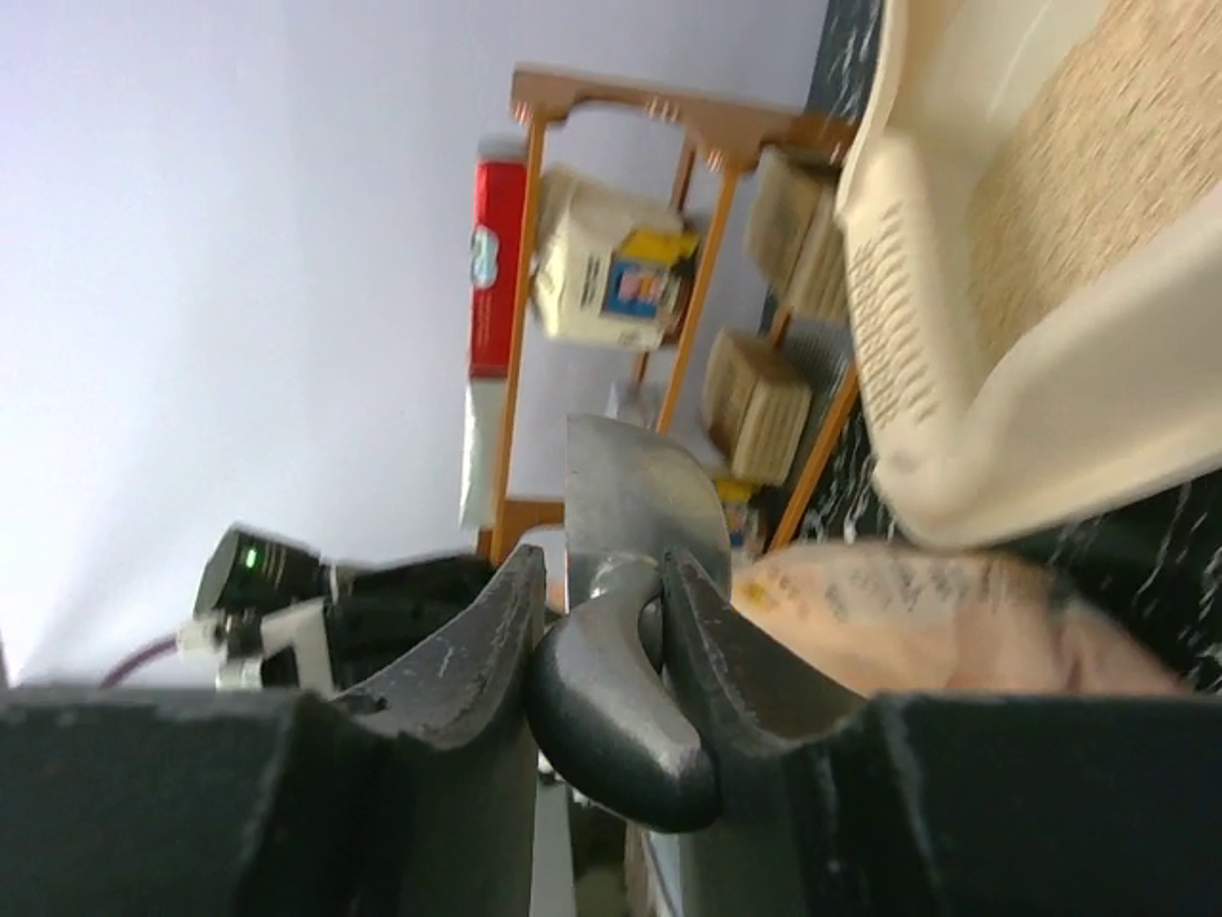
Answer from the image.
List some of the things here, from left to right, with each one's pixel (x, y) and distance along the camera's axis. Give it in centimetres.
1. red box: [501, 172]; 55.8 cm
2. beige box: [613, 264]; 58.0 cm
3. wooden shelf rack: [728, 136]; 54.5 cm
4. beige box: [755, 405]; 68.5 cm
5. beige box: [793, 235]; 61.7 cm
6. beige plastic bag: [873, 618]; 31.5 cm
7. white plastic container: [1114, 396]; 24.0 cm

